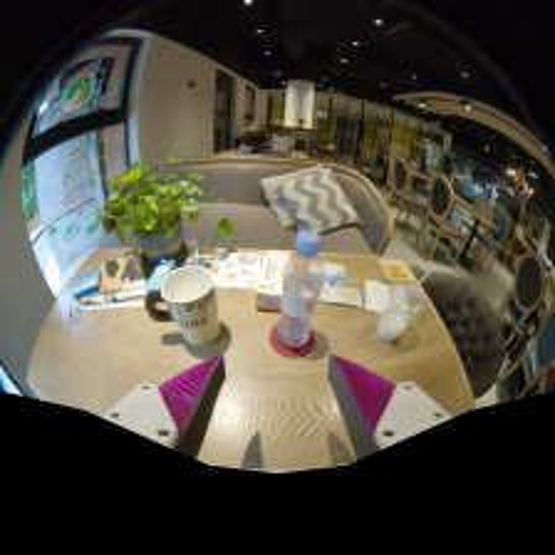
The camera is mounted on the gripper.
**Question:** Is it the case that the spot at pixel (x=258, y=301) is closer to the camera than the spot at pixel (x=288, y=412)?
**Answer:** No

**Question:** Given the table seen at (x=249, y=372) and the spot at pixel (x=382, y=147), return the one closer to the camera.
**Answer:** The table seen at (x=249, y=372)

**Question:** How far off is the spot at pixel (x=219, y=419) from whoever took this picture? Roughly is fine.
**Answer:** 11 inches

